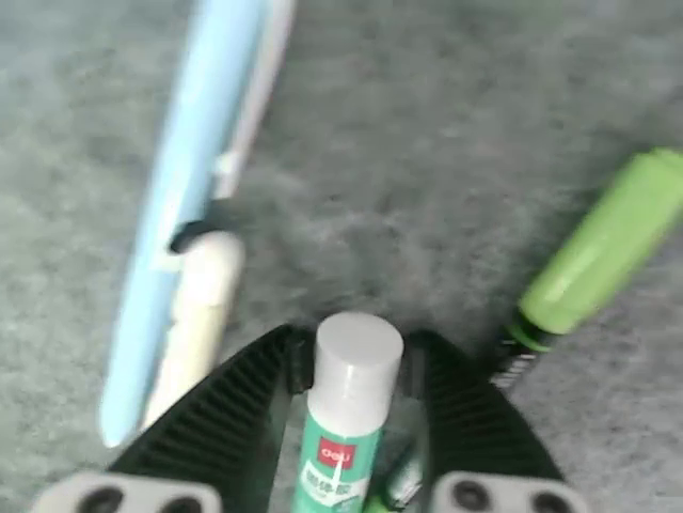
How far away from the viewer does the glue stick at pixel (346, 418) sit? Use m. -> ~0.114 m
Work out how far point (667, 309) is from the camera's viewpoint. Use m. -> ~0.114 m
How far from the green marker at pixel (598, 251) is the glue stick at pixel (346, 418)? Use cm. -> ~6.7 cm
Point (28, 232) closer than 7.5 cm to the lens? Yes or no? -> no
